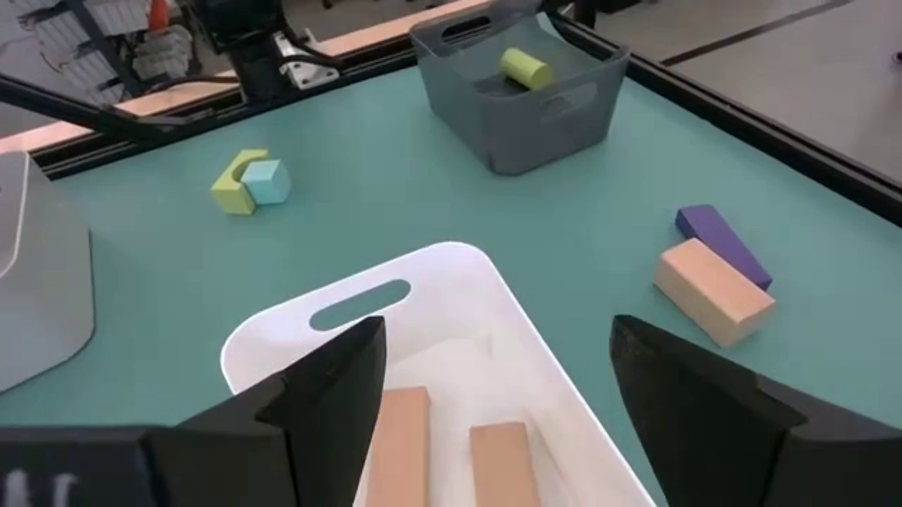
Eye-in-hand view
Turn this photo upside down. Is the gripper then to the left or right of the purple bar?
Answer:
right
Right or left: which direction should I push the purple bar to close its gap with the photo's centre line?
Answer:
left
